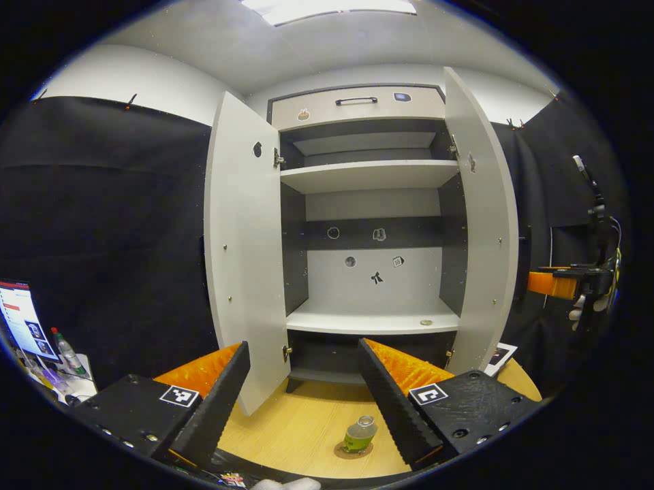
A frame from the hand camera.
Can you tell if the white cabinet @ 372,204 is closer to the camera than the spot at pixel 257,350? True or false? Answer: false
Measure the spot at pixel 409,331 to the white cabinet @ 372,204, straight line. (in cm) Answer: approximately 47.1 cm
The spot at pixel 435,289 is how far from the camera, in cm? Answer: approximately 71.0 cm
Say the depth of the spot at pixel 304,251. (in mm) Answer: approximately 757 mm
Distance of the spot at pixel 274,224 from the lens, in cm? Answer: approximately 49.5 cm
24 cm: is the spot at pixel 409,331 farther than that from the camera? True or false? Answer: true
